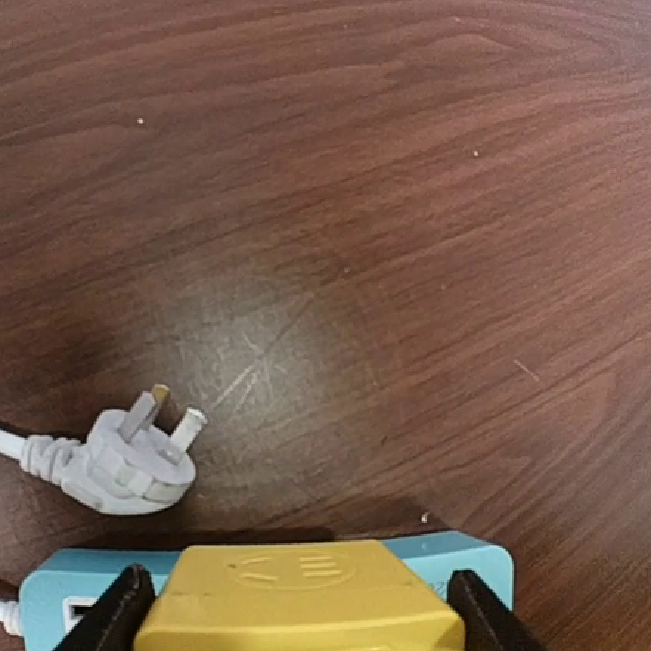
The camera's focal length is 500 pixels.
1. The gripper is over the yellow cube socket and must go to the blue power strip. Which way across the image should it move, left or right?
Left
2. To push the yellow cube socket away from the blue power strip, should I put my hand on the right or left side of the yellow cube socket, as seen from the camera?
Left
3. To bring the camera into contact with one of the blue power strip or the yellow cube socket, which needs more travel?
The blue power strip
